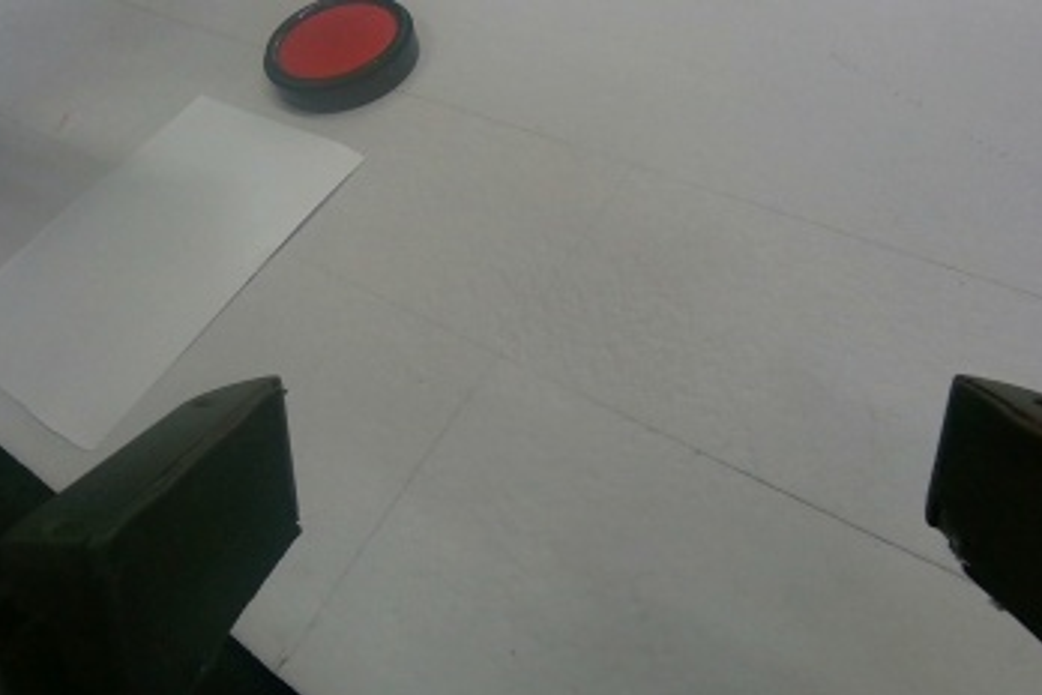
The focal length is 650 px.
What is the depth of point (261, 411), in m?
0.074
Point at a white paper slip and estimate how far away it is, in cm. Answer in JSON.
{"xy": [82, 322], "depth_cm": 23.9}
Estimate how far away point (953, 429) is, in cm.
8.8
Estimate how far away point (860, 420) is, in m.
0.180
